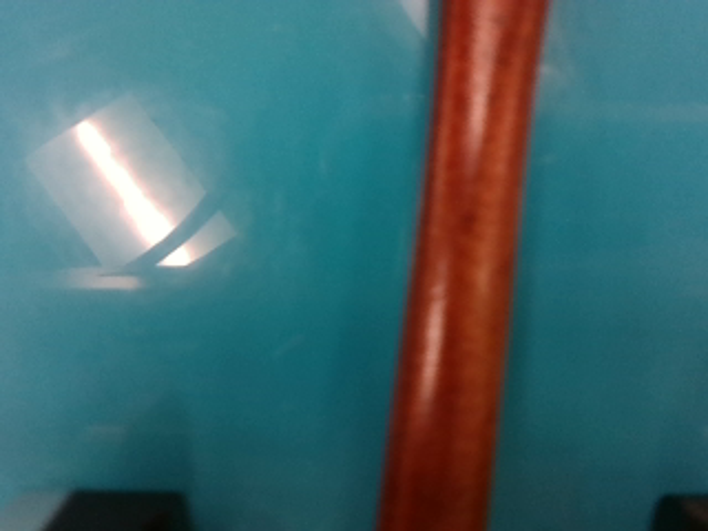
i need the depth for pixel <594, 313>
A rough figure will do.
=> 6 cm
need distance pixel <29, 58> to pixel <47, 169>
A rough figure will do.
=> 1 cm
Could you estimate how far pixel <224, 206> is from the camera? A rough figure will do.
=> 6 cm
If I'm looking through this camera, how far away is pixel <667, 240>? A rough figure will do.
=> 6 cm
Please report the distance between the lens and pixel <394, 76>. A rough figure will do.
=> 6 cm
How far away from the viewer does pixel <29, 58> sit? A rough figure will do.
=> 6 cm
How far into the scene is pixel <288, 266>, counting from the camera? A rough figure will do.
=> 6 cm
